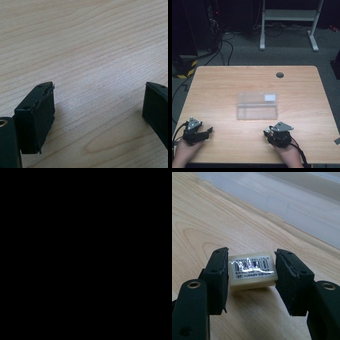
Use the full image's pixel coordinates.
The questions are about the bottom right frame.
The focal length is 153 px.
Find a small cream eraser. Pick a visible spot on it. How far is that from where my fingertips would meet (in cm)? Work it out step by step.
Where the fingertips would meet: pixel (251, 264), depth ≈ 11.2 cm
Small cream eraser: pixel (251, 270), depth ≈ 9.2 cm
Forward = object depth - fingertip depth = 9.2 - 11.2 = -2.0 cm
Right of the fingertips ≈ -0.2 cm
Down from the fingertips ≈ 0.2 cm
Total distance = √(forward² + right² + down²) = √((-2.0)² + (-0.2)² + 0.2²) = 2.0 cm
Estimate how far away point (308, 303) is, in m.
0.073
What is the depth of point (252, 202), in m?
0.169
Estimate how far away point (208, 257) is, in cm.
13.6
